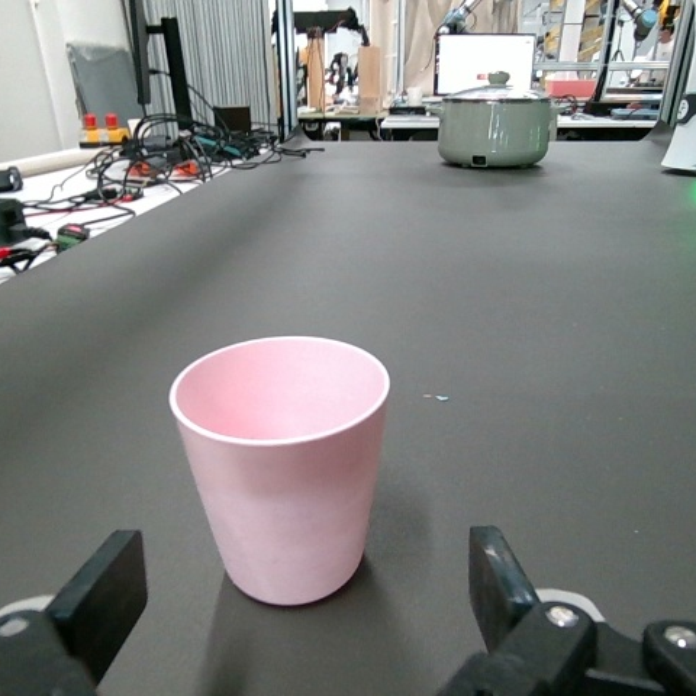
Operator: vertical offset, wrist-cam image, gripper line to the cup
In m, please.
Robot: 0.029 m up.
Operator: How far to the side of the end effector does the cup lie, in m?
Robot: 0.008 m to the left.
